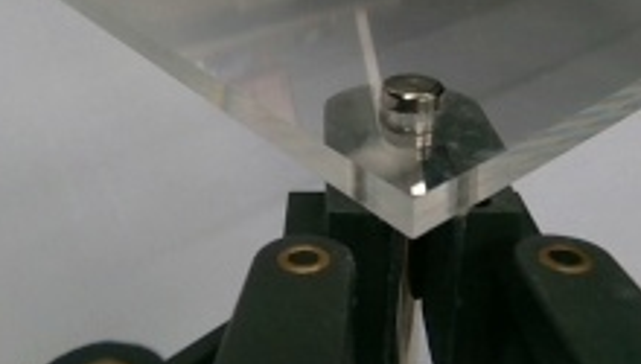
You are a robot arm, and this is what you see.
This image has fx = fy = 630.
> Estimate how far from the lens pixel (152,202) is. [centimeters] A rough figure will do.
17
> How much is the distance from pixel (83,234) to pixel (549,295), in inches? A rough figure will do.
5
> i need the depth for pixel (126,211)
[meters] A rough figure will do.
0.16
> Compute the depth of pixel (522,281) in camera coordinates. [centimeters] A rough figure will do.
7
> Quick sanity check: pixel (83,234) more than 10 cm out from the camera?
yes
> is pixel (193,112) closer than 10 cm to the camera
no
